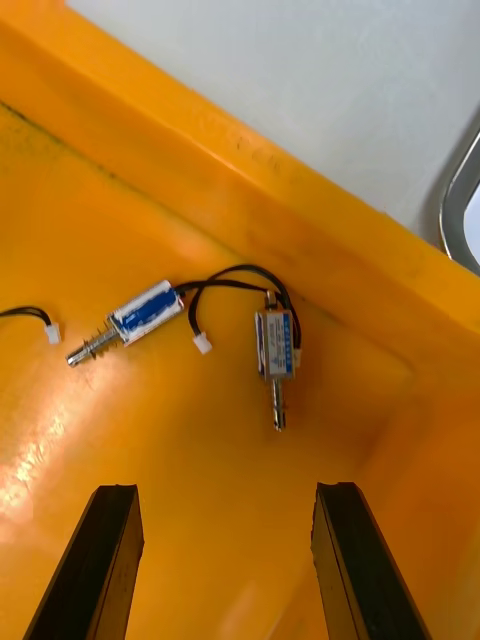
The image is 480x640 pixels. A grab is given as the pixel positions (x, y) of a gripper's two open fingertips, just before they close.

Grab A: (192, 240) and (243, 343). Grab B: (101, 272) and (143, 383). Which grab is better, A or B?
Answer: B

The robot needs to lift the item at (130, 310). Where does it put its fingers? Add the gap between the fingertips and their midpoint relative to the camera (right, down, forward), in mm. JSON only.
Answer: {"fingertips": [[102, 292], [149, 363]], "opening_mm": 38, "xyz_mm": [-46, 8, 173]}

